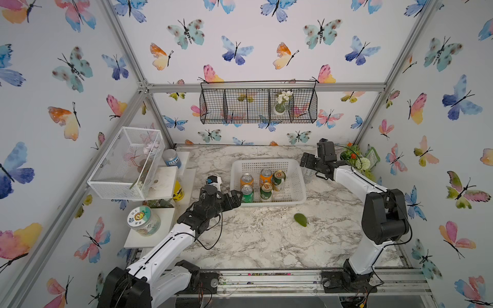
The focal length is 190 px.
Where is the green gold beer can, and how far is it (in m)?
(266, 188), 0.893 m
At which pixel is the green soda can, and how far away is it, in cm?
(247, 194), 88.0 cm
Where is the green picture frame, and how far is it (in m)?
(374, 158), 1.091 m
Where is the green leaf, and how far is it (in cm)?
(300, 218), 91.9 cm
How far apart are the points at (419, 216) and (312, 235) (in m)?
0.435
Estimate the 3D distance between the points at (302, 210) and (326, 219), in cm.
11.8
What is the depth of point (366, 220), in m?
0.520
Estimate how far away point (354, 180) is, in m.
0.595
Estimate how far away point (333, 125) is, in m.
1.145
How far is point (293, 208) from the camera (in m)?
0.961
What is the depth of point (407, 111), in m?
0.843
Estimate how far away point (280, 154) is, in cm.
118.5
